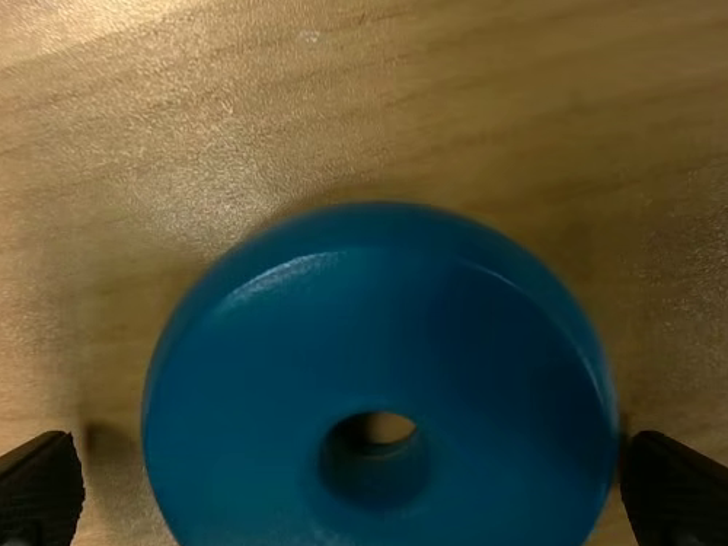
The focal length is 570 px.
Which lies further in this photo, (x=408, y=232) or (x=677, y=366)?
(x=677, y=366)

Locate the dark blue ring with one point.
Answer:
[251,463]

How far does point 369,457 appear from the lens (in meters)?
0.09

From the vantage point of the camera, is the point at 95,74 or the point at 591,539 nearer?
the point at 95,74

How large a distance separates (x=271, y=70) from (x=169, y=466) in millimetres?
57

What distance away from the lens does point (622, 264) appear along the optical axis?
88 millimetres

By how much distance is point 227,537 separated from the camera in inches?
3.14

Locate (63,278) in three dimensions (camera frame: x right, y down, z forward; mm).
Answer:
(-48, 1, 89)

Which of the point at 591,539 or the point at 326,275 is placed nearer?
the point at 326,275

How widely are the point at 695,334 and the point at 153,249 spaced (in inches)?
3.40

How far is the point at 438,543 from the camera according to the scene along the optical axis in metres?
0.08

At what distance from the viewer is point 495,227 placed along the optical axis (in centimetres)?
8.7

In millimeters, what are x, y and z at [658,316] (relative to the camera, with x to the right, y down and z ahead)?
(46, 7, 91)

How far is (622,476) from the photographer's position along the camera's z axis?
0.293 feet

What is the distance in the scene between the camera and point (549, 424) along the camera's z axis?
74mm

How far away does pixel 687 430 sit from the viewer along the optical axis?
0.317ft

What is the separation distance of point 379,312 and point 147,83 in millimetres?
47
